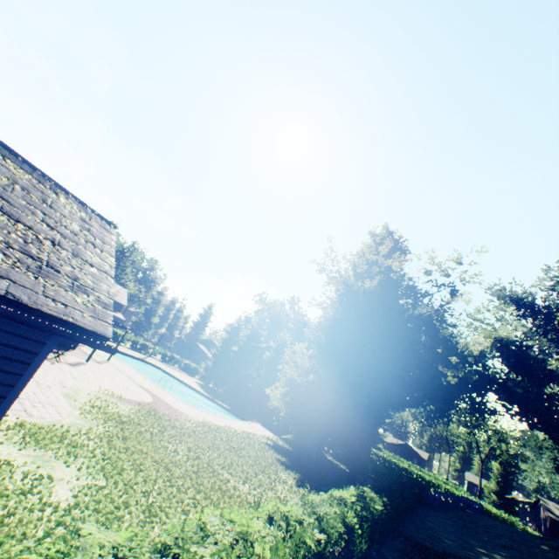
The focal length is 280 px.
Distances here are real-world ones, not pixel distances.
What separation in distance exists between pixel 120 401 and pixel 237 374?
29.3 metres

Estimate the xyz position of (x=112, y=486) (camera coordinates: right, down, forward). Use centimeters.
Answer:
(-428, 531, 715)

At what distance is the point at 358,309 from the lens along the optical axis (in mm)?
23984

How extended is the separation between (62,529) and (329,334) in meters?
23.2

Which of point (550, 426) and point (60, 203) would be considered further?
point (550, 426)

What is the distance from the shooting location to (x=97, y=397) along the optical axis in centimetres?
1344

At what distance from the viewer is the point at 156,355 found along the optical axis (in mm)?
50219

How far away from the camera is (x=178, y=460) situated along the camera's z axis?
10.7 metres

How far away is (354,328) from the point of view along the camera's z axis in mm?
24875

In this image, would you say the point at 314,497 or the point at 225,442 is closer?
the point at 314,497

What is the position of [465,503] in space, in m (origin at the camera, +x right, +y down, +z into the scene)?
(21.98, 26.40, 32.94)

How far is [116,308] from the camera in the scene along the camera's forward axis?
77.8 metres

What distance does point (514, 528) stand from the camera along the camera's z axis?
94.1 feet

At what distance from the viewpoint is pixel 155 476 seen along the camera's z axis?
870 centimetres

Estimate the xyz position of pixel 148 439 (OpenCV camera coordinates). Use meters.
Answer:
(-5.31, 6.48, 11.30)

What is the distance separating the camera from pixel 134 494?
731cm

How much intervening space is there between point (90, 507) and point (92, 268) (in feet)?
17.5

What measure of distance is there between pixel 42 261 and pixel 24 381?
1.85m

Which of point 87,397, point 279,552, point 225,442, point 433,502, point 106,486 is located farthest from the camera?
point 433,502

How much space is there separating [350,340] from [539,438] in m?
43.0

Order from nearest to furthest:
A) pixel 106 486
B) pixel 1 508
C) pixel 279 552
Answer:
pixel 279 552 → pixel 1 508 → pixel 106 486

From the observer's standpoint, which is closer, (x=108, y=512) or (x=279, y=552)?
(x=279, y=552)

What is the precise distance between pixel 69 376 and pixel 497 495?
292 ft
